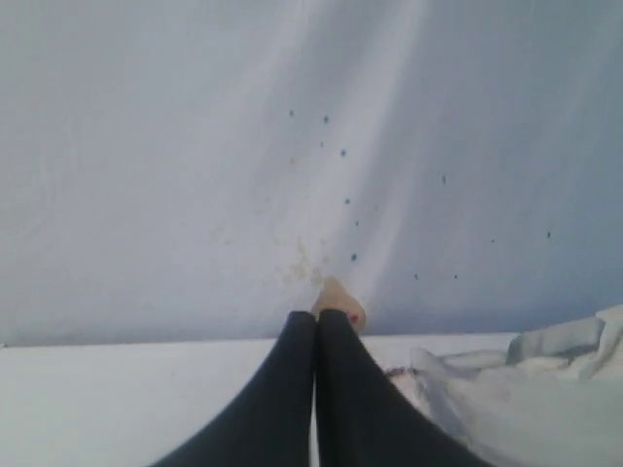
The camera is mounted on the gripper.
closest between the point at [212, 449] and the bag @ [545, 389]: The point at [212, 449]
